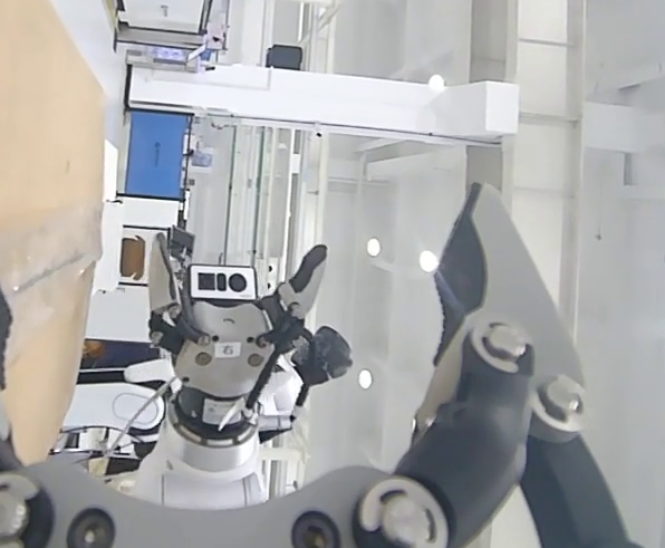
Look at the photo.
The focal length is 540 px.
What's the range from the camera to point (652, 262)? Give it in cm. 506.6
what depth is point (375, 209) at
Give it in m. 7.048
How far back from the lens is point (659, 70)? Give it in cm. 474.1
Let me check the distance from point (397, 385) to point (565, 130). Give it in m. 3.325
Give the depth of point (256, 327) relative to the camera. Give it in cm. 41.0
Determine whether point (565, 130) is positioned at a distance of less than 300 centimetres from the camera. No
